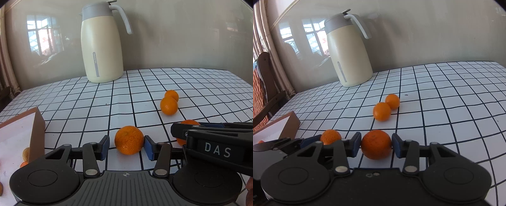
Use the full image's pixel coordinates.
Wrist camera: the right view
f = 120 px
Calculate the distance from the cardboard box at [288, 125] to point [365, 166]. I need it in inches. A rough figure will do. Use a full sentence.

The Euclidean distance from the cardboard box at [288, 125] to point [365, 166] measures 9 in.

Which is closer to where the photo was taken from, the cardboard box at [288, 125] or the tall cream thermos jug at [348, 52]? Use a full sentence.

Measured from the camera, the closer of the cardboard box at [288, 125] and the tall cream thermos jug at [348, 52] is the cardboard box.

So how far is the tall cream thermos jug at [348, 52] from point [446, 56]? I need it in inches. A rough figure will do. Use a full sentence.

The 3D distance between the tall cream thermos jug at [348, 52] and point [446, 56] comes to 15 in.

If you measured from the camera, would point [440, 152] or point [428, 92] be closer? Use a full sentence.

Of the two, point [440, 152] and point [428, 92], the one nearest the camera is point [440, 152].

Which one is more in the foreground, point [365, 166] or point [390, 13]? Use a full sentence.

Of the two, point [365, 166] and point [390, 13], the one nearest the camera is point [365, 166].

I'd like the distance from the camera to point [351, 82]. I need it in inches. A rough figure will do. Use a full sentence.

The camera's distance to point [351, 82] comes out to 16 in.

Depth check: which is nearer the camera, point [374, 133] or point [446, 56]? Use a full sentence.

In this photo, of point [374, 133] and point [446, 56], the one closer to the camera is point [374, 133].

